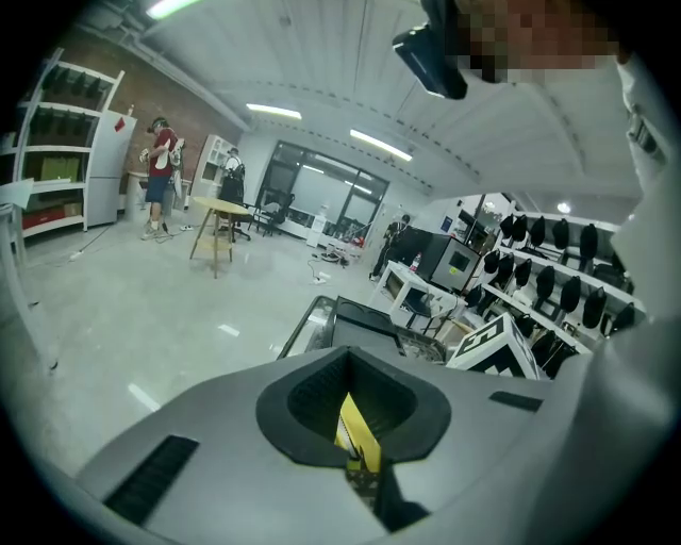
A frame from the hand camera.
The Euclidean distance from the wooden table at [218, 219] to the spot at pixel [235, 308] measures 2.9 feet.
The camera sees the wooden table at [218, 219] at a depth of 4.3 feet.
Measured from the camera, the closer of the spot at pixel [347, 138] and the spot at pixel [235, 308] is the spot at pixel [235, 308].
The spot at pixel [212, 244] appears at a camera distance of 4.8 feet.
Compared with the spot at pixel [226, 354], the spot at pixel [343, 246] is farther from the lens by 11.6 feet.
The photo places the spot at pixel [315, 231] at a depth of 13.5 feet.
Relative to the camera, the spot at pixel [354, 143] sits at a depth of 11.0 feet.
